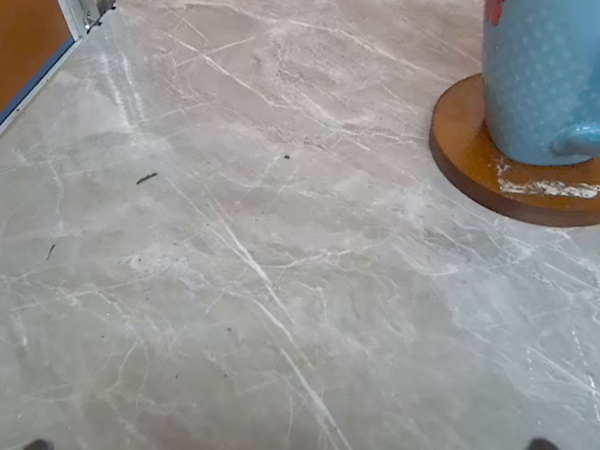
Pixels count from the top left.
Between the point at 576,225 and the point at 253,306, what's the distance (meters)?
roughly 0.153 meters
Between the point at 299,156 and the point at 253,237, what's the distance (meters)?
roughly 0.059 meters
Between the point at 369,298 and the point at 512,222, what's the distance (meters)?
roughly 0.079 meters
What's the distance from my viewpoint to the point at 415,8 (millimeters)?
roughly 372 millimeters
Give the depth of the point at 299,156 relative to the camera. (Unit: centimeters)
roughly 26.8 centimeters
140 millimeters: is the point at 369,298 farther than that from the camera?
yes
